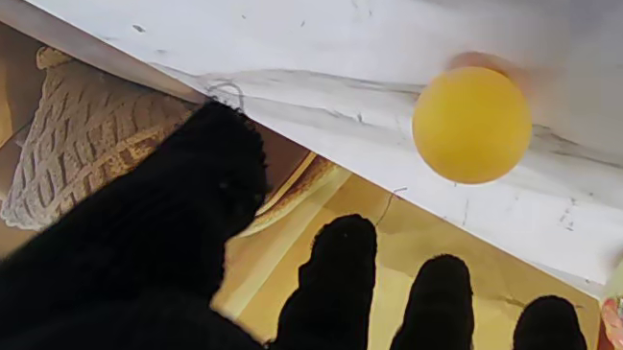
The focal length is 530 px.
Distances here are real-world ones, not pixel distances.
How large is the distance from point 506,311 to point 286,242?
0.18 metres

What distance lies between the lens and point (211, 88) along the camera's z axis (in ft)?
1.26

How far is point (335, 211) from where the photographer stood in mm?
450

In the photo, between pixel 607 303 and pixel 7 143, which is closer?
pixel 607 303

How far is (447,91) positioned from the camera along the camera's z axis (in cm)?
17.3

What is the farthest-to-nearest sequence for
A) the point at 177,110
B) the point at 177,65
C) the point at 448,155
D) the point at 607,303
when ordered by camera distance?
the point at 177,110, the point at 177,65, the point at 607,303, the point at 448,155

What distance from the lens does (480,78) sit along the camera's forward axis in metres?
0.17

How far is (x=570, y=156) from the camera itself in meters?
0.19

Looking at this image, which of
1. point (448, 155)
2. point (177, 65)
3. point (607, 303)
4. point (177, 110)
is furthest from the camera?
point (177, 110)

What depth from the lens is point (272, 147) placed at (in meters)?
0.49

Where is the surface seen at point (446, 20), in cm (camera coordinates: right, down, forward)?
(4.6, -5.2, 17.0)

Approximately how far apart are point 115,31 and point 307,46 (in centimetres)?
20.9

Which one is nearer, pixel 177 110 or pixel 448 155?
pixel 448 155

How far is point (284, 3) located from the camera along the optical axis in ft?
0.73

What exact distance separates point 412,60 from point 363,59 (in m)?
0.03

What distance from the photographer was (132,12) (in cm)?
34.3

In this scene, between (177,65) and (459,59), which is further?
(177,65)

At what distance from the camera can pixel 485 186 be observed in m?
0.26

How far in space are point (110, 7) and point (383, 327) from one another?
11.53 inches

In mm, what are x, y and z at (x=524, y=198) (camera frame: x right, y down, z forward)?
(105, 12, 248)

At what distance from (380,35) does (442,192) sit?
129 mm

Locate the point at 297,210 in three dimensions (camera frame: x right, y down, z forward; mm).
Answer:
(-10, 30, 456)

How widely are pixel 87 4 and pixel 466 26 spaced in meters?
0.30
